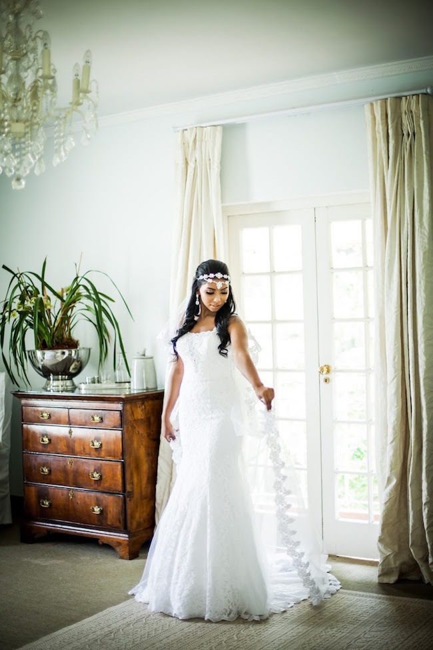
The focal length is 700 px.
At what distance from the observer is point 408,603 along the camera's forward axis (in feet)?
11.5

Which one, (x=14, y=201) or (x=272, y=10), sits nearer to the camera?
(x=272, y=10)

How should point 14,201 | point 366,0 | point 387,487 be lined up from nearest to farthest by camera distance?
point 366,0 < point 387,487 < point 14,201

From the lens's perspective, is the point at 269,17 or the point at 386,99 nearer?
the point at 269,17

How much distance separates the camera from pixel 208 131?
4.60 meters

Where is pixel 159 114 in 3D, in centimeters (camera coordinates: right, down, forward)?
(-39, -146, 486)

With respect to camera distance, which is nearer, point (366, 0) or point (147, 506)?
point (366, 0)

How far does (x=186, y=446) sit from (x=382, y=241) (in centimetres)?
161

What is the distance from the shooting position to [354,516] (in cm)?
440

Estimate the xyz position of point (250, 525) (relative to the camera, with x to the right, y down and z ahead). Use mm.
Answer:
(169, 987, 3471)

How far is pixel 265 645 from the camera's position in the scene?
9.95 feet

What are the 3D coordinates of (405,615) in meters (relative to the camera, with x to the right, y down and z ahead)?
(0.90, 1.38, 3.35)

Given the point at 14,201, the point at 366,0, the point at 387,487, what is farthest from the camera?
the point at 14,201

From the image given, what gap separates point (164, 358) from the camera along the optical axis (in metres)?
4.84

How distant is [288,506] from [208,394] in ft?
2.28

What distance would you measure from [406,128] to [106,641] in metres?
3.09

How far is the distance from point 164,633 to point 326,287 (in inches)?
89.0

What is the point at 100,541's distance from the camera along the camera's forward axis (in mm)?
4438

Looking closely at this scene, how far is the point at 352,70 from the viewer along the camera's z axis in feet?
13.9

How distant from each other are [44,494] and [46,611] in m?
1.24

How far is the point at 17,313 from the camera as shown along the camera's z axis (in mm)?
5012

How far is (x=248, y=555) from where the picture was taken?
11.1 ft

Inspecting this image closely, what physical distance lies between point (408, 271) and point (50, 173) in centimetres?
294
